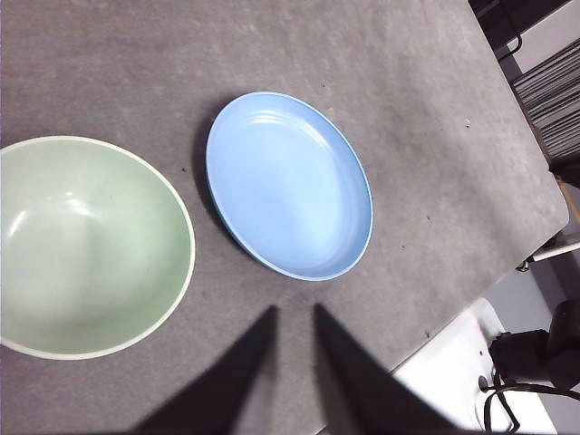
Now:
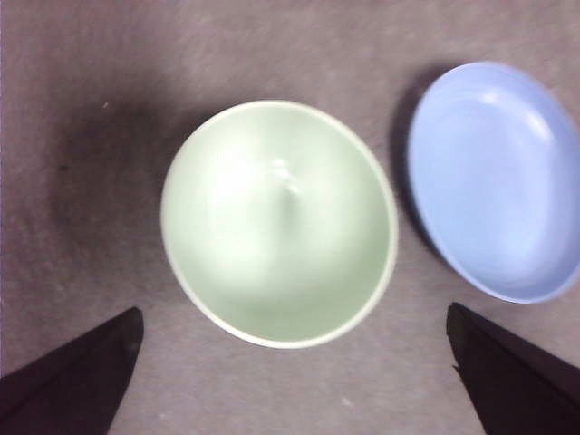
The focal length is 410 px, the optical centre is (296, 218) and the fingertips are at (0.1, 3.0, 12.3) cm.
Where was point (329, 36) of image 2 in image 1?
[119, 78]
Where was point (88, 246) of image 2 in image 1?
out of view
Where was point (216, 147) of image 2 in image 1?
out of view
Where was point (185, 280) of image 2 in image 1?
out of view
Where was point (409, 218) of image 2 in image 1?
[221, 229]
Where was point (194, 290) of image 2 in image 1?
out of view
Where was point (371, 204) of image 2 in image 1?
[172, 220]
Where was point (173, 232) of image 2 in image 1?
out of view
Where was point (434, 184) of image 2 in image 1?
[237, 196]
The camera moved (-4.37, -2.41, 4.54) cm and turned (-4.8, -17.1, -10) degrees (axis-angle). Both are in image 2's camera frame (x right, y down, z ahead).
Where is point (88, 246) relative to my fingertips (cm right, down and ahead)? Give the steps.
In image 1: out of view, so can't triangulate
Depth ~ 23.7 cm
Right of the camera = (x - centre x) * depth / focal length = (88 - 296) * 23.7 / 410 = -12.0 cm
Down from the camera = (y - centre y) * depth / focal length = (246 - 218) * 23.7 / 410 = 1.6 cm
Offset = (right, down, depth) - fingertips = (-12.0, 1.6, 23.7) - (0.1, 3.0, 12.3) = (-12.1, -1.4, 11.4) cm
Between the fingers? no
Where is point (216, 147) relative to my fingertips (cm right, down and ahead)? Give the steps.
In image 1: out of view, so can't triangulate
Depth ~ 23.8 cm
Right of the camera = (x - centre x) * depth / focal length = (216 - 296) * 23.8 / 410 = -4.6 cm
Down from the camera = (y - centre y) * depth / focal length = (147 - 218) * 23.8 / 410 = -4.1 cm
Offset = (right, down, depth) - fingertips = (-4.6, -4.1, 23.8) - (0.1, 3.0, 12.3) = (-4.7, -7.1, 11.5) cm
Between the fingers? no
